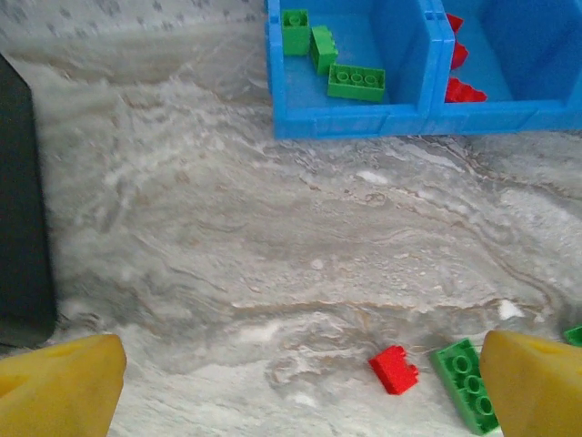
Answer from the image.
<question>To close the horizontal gap between the red lego at [398, 375] and the gripper by moving only the red lego at [398, 375], should it be shifted right or left?</question>
<answer>Left.</answer>
<question>A robot must accept the correct claim about distance to the camera. Which does it accept: the red lego at [398, 375] is nearer or the green brick at [348, 82] is nearer?</question>
<answer>The red lego is nearer.</answer>
